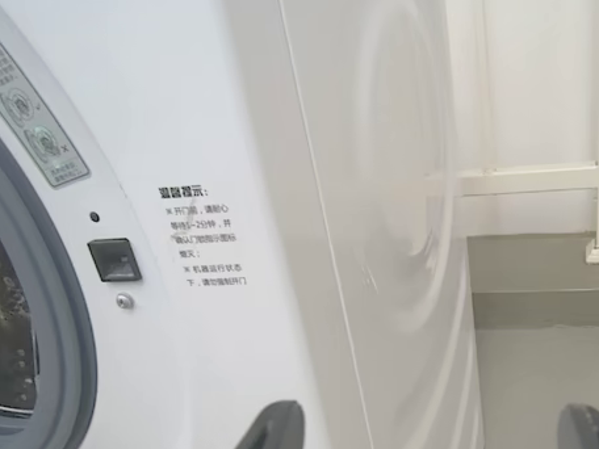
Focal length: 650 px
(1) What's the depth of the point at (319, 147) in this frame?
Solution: Roughly 0.327 m from the viewpoint.
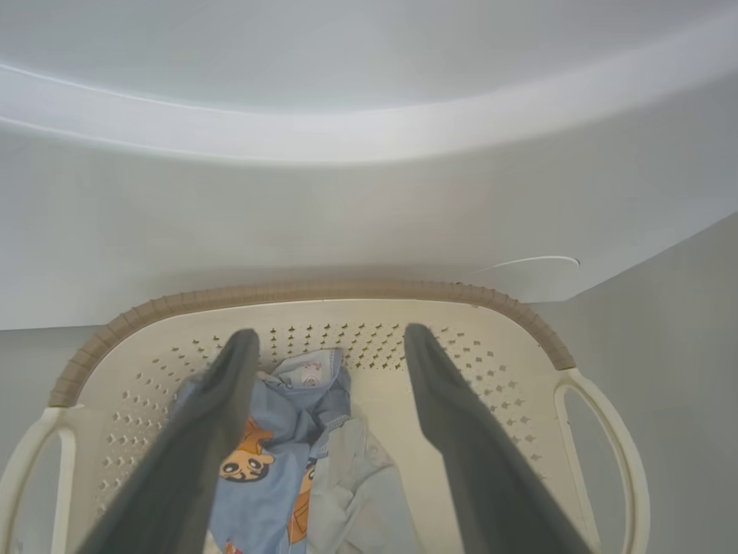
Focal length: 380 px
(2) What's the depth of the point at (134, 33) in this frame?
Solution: Roughly 0.117 m from the viewpoint.
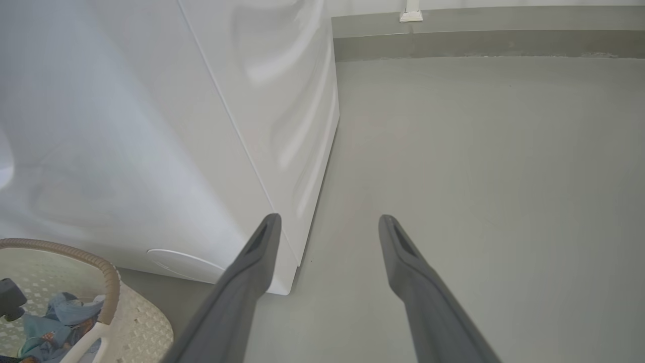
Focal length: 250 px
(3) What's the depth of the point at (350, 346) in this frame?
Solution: Roughly 0.289 m from the viewpoint.
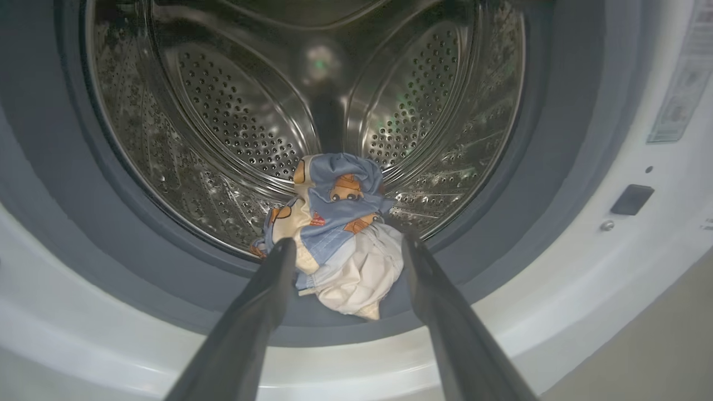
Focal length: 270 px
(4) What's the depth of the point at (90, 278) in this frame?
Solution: Roughly 0.157 m from the viewpoint.
